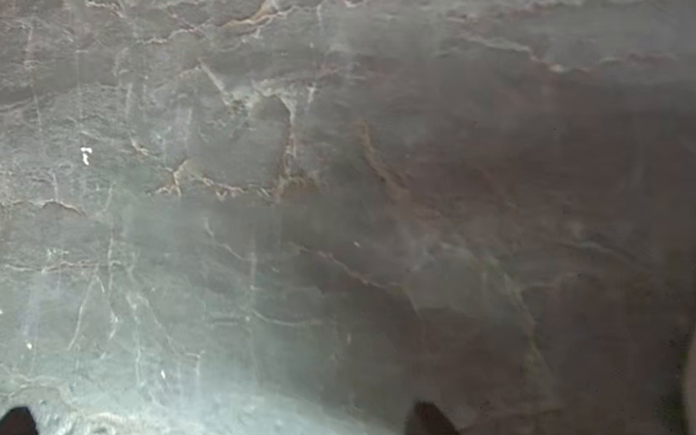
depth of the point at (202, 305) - 15.9 centimeters.
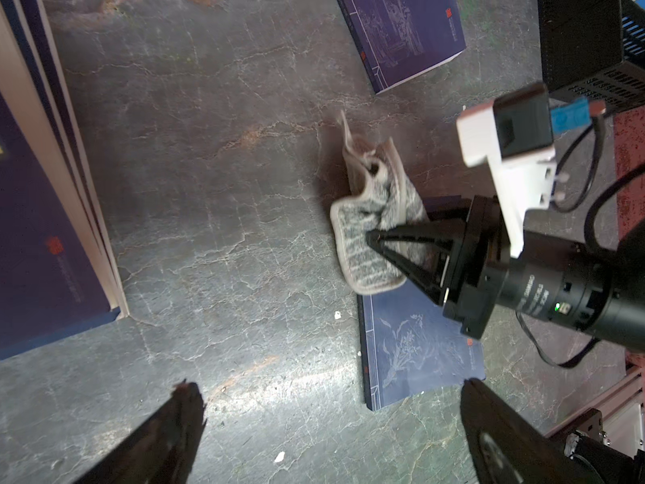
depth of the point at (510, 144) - 15.3 centimeters.
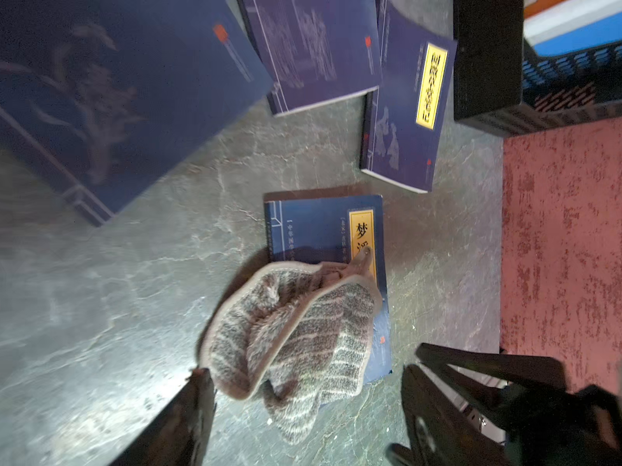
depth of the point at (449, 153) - 42.7 centimeters.
